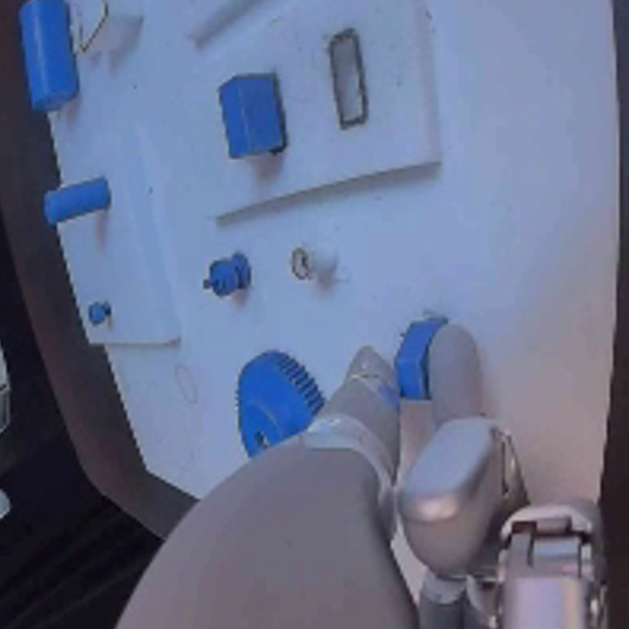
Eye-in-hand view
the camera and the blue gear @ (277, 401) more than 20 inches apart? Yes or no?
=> no
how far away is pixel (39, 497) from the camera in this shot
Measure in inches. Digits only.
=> 42.4
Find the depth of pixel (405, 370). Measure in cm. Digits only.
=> 13.6
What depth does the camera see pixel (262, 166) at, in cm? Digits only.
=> 17.6
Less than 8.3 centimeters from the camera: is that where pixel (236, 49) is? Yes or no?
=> no
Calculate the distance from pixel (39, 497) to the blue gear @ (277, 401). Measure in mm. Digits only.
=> 1233
